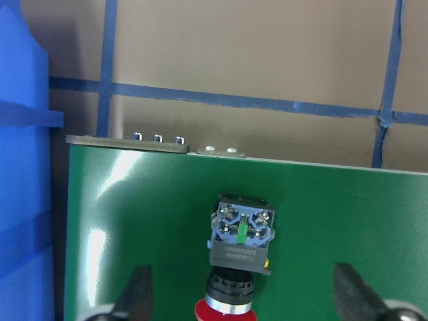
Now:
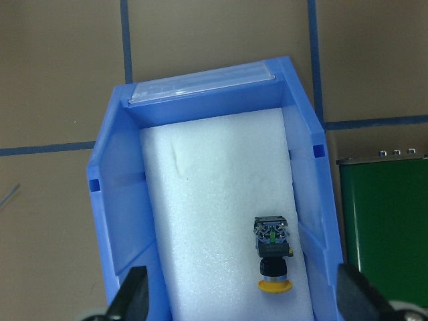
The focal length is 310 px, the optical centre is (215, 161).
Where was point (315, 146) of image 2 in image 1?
out of view
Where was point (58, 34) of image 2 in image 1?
out of view
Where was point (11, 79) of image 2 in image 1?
out of view
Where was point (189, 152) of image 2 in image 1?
out of view
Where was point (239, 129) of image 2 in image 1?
out of view
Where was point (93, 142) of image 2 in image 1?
out of view
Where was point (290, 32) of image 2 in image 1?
out of view
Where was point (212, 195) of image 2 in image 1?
out of view
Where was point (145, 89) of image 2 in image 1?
out of view
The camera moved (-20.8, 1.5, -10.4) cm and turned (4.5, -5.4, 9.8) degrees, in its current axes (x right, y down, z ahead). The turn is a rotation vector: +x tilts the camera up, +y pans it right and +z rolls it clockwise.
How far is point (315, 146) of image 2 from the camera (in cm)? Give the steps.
Match in image 1: out of view, so can't triangulate
Estimated depth ≈ 25.1 cm
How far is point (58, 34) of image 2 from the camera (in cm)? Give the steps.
Match in image 1: out of view, so can't triangulate
Estimated depth ≈ 41.3 cm
